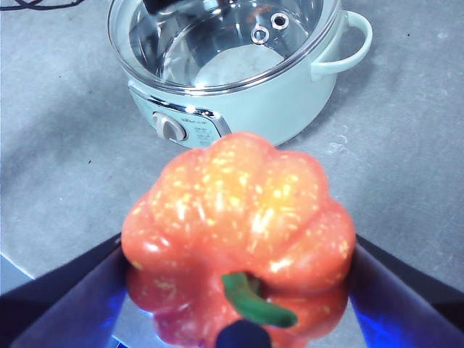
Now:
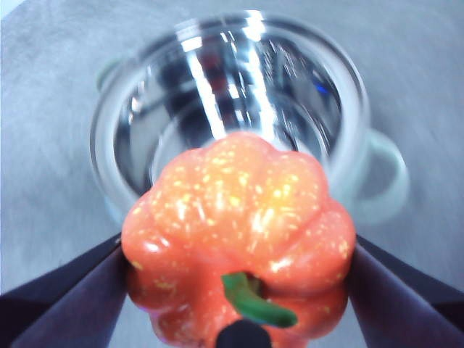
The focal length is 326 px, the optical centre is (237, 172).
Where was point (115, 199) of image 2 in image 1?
[137, 75]
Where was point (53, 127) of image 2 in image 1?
[69, 58]
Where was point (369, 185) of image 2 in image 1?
[352, 80]
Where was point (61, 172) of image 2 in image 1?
[81, 94]
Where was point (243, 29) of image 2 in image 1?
out of view
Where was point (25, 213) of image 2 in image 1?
[54, 128]
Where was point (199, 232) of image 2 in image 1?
moved
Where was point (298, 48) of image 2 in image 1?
out of view
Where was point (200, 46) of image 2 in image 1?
out of view
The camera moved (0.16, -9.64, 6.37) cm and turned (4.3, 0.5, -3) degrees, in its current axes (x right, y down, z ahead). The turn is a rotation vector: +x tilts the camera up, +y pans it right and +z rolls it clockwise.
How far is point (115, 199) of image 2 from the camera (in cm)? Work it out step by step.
Match in image 1: (137, 75)
Lens distortion: small
Without the rotation = (137, 75) rotated by (-4.3, -0.5, 3) degrees = (140, 96)
Disparity in y = 96 - 199 = -103 px
Pixels from centre = 96 - 172 = -76 px
Depth = (focal length × move down - pixels from centre × move ahead) / disparity = (326 × (-9.64) - (-76) × 6.37) / (-103) = (-3142.64 - (-484.12)) / (-103) = -2658.52 / (-103) = 25.8 cm
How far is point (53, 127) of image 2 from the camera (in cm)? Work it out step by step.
Match in image 1: (69, 58)
Lens distortion: small
Without the rotation = (69, 58) rotated by (-4.3, -0.5, 3) degrees = (75, 76)
Disparity in y = 76 - 127 = -51 px
Pixels from centre = 76 - 172 = -96 px
Depth = (focal length × move down - pixels from centre × move ahead) / disparity = (326 × (-9.64) - (-96) × 6.37) / (-51) = (-3142.64 - (-611.52)) / (-51) = -2531.12 / (-51) = 49.6 cm
